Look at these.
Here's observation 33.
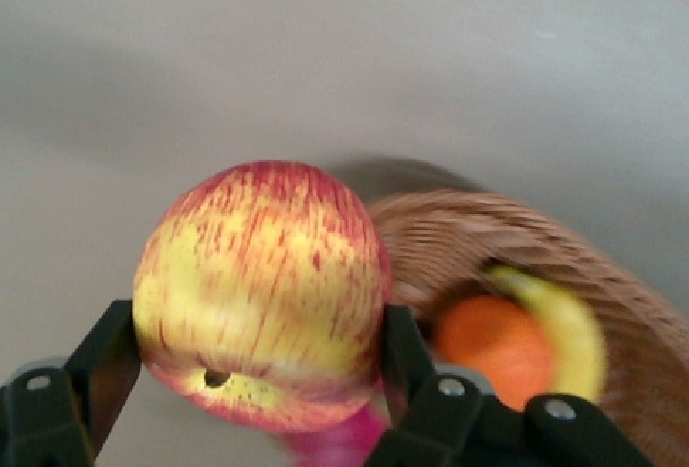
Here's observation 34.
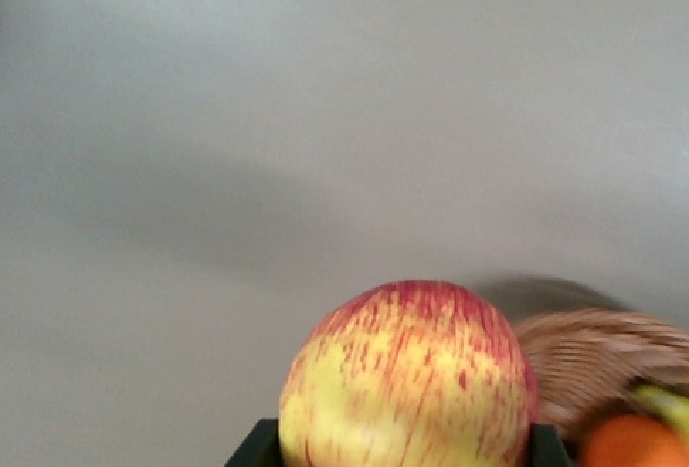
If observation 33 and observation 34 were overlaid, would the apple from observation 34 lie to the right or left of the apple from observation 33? right
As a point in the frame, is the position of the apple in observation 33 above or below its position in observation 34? above
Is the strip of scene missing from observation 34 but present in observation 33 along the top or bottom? bottom
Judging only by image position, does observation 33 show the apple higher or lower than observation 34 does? higher
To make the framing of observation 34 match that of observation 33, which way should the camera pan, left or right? right
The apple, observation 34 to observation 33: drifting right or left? left
